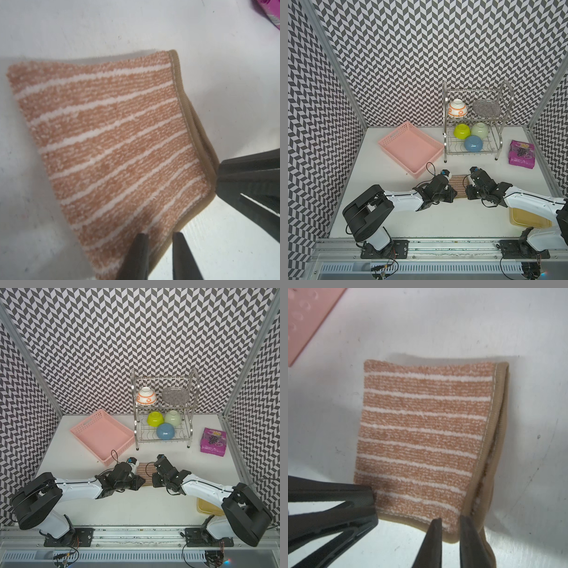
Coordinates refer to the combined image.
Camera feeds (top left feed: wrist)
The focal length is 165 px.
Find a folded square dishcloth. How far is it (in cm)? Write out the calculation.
Position in the image: (108, 144)
Endpoints: (91, 64), (164, 252)
Span in the image = √((164 - 91)² + (252 - 64)²) = 202 px
Physical span ≈ 13.6 cm
Depth = focal length · physical span / span in the image = 165 · 13.6 / 202 = 11.1 cm
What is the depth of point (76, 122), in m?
0.098
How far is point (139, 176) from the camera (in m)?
0.117
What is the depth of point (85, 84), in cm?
10.3
